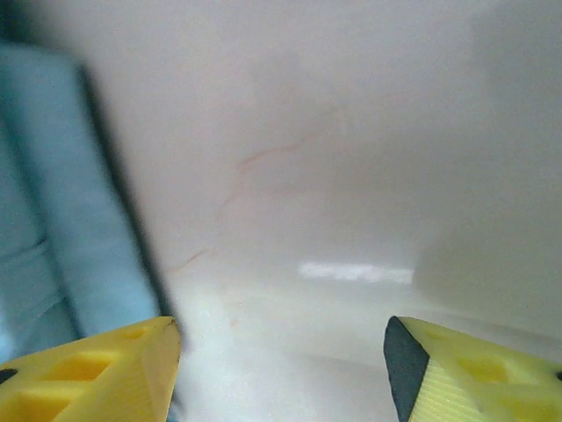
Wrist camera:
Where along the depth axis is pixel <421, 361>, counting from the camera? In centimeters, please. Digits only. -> 7.2
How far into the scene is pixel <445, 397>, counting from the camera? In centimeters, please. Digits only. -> 6.3
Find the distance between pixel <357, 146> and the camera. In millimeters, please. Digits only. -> 94
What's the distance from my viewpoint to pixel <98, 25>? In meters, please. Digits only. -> 0.132
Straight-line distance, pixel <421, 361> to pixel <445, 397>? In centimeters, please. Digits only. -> 1.0
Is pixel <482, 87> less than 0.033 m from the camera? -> No
